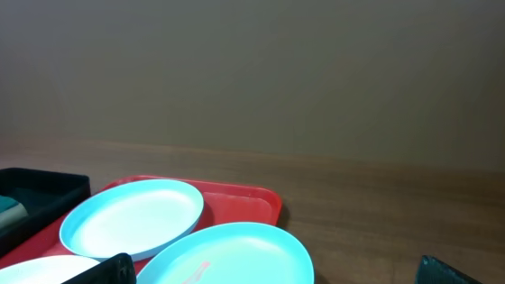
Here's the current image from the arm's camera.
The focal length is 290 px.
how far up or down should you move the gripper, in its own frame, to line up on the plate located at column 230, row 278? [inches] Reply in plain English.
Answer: The TCP, moving up or down in the gripper frame to center on the plate located at column 230, row 278, needs to go 6.9 in down.
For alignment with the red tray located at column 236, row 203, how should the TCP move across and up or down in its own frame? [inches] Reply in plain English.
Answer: In gripper coordinates, pointing the fingers straight at the red tray located at column 236, row 203 calls for a shift of 2.5 in to the left and 7.1 in down.
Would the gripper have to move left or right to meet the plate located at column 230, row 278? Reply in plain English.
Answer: To bring the tool in line with the plate located at column 230, row 278, nudge it left.
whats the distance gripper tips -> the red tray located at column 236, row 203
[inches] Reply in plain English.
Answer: Right now, the red tray located at column 236, row 203 is 14.7 in from the gripper tips.
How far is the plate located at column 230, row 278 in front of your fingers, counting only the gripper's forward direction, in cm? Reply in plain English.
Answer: Along the tool axis, the plate located at column 230, row 278 sits beyond the tool tip by 16.3 cm.
